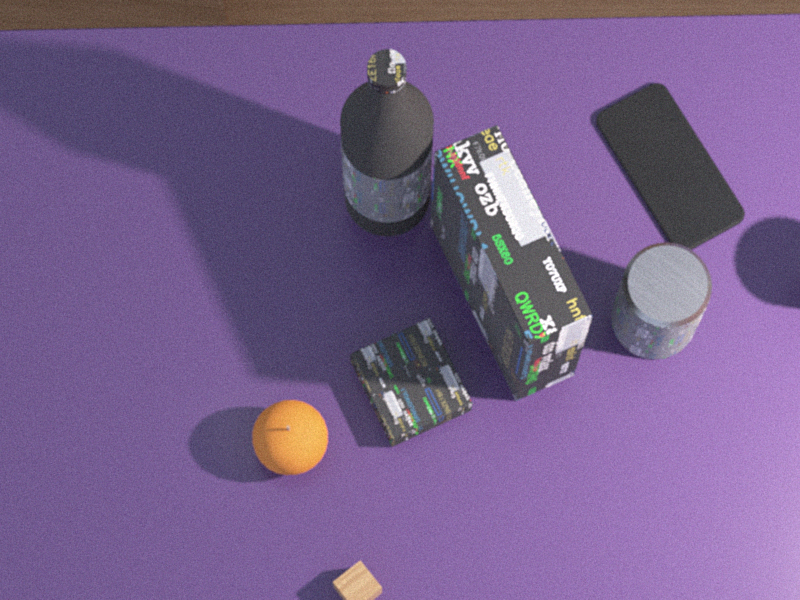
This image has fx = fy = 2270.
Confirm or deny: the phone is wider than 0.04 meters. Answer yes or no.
yes
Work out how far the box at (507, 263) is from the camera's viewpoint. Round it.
1.8 meters
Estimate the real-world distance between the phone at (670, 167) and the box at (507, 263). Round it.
0.3 meters
